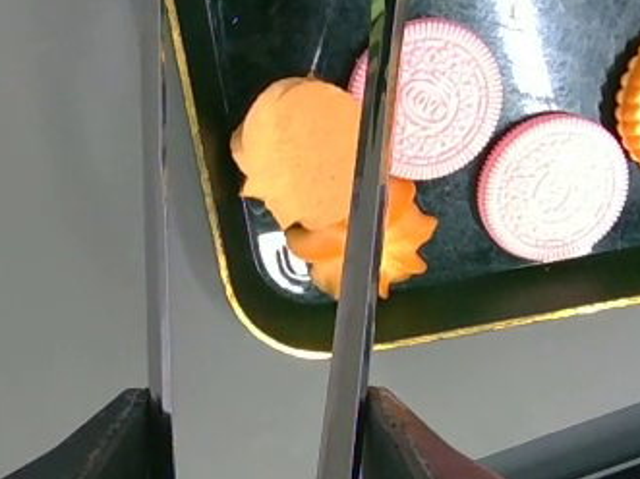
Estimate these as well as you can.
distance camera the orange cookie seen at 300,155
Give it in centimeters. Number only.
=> 21.2
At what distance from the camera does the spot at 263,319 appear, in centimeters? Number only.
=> 22.7
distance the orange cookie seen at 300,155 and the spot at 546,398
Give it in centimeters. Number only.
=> 13.2
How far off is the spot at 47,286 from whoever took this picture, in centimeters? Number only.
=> 23.5
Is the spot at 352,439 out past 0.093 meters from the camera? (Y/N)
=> Y.
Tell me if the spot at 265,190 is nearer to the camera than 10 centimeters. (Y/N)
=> N.
